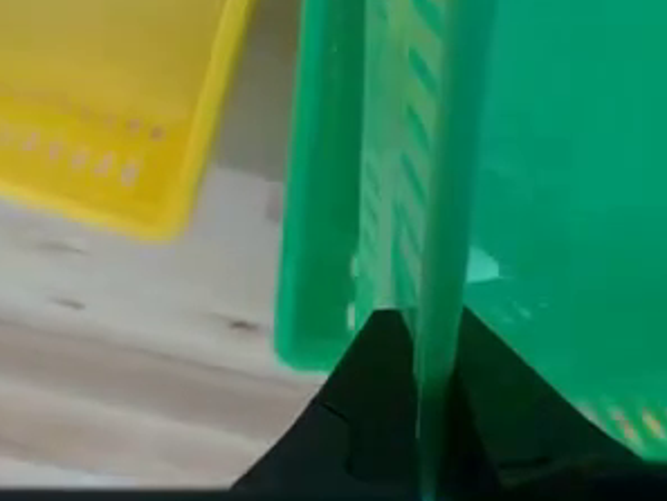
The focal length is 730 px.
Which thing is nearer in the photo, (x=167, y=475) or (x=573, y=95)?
(x=573, y=95)

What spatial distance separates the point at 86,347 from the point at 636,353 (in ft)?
0.770

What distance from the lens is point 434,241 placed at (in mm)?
79

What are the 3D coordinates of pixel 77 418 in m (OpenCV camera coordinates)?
(-0.124, 0.081, 0.354)

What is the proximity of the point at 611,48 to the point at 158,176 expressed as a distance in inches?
5.08

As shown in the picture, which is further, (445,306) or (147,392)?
(147,392)

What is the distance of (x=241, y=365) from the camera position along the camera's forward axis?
33.6 centimetres

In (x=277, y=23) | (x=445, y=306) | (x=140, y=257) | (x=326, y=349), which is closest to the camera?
(x=445, y=306)

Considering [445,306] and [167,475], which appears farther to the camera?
[167,475]

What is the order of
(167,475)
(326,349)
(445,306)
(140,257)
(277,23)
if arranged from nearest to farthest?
(445,306) < (326,349) < (277,23) < (140,257) < (167,475)

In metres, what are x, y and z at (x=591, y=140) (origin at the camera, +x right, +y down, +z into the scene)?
(0.074, -0.031, 0.206)

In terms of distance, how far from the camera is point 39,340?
335 millimetres

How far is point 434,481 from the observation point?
0.274ft

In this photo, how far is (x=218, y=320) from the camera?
12.83 inches

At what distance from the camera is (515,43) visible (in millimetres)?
194

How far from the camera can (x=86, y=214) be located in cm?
18.8

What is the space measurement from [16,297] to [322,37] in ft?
0.728

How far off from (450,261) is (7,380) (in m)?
0.320

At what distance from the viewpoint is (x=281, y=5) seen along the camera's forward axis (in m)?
0.264

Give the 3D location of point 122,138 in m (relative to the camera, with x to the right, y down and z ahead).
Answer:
(-0.062, -0.033, 0.214)

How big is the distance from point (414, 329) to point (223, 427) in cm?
27.8

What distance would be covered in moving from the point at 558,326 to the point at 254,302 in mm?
142

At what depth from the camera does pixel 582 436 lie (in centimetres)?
6.7
